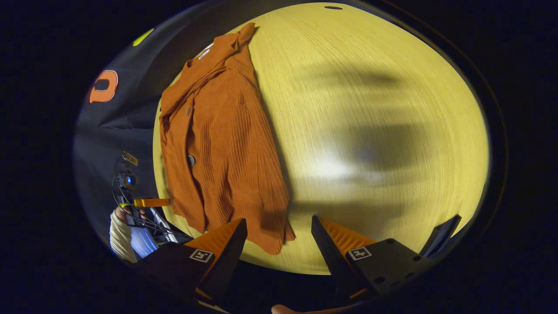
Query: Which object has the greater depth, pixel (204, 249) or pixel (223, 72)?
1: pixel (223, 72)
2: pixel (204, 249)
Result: 1: pixel (223, 72)
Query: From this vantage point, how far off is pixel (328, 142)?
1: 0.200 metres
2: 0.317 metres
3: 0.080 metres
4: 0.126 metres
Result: 4: 0.126 metres
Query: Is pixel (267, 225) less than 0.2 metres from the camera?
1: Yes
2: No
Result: 1: Yes
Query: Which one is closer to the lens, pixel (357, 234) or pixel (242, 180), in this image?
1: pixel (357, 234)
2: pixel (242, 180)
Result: 1: pixel (357, 234)
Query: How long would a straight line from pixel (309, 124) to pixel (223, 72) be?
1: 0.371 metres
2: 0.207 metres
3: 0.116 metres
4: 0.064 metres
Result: 2: 0.207 metres
